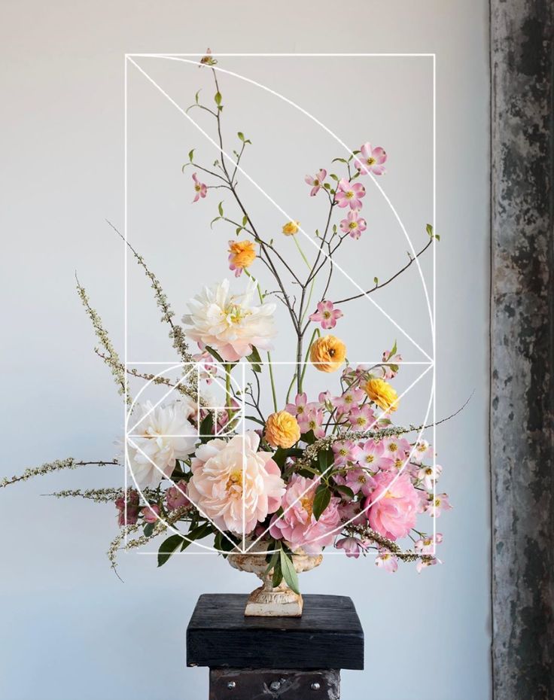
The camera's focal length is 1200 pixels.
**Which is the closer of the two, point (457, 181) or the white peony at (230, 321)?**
the white peony at (230, 321)

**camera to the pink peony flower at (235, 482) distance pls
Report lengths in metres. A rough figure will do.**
1.79 metres

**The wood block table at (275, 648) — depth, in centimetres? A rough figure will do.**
193 centimetres

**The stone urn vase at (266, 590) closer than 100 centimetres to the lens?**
no

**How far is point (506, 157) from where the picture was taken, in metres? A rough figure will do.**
2.41 metres

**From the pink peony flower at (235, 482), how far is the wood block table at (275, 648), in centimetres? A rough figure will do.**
32 centimetres

